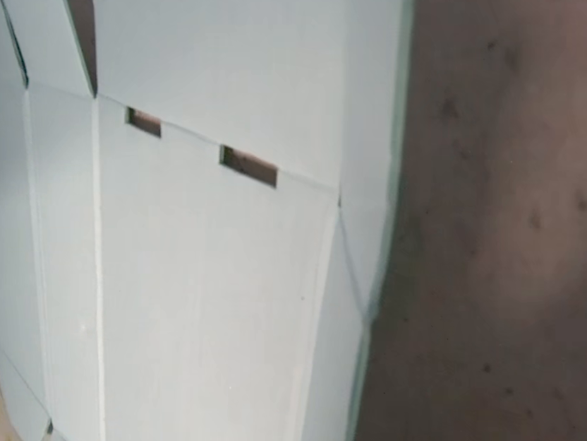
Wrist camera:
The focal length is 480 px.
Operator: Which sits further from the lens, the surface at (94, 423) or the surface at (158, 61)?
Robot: the surface at (94, 423)
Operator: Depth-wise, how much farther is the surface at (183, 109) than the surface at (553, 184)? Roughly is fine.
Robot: approximately 5 cm
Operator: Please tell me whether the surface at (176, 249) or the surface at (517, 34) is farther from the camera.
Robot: the surface at (176, 249)
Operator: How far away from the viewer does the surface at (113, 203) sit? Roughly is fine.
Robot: approximately 15 cm
